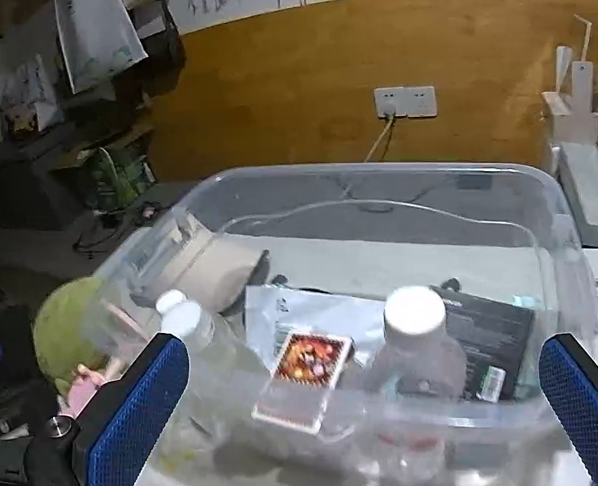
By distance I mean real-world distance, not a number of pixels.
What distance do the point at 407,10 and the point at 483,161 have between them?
475mm

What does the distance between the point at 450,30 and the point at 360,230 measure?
0.756 m

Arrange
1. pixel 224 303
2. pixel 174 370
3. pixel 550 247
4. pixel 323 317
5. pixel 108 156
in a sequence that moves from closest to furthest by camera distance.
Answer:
pixel 174 370
pixel 550 247
pixel 323 317
pixel 224 303
pixel 108 156

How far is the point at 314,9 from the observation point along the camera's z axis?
1.013 m

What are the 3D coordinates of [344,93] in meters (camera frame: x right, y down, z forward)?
(0.123, -0.427, 1.129)

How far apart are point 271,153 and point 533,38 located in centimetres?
88.0

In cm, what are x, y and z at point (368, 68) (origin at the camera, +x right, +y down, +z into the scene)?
(18.0, -48.1, 105.5)

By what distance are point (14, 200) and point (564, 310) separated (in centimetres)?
205.7

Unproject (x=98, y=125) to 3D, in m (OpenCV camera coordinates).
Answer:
(-0.822, -0.449, 1.478)

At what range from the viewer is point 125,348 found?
293 mm

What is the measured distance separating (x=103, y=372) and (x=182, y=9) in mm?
1134

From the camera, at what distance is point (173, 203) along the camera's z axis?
1.443 m

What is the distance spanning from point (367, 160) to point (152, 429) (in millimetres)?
1198

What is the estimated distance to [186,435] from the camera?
1.456 ft

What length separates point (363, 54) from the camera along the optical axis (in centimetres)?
103.8

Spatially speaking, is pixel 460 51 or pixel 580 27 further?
pixel 460 51

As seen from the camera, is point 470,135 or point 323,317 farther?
point 470,135

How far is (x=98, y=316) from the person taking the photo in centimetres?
33.1

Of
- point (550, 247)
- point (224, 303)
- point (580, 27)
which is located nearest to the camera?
point (550, 247)

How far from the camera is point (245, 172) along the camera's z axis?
475 mm

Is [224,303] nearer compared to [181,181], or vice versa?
[224,303]

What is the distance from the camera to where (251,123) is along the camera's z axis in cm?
131.6

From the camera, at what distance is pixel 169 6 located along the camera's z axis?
117.2 cm
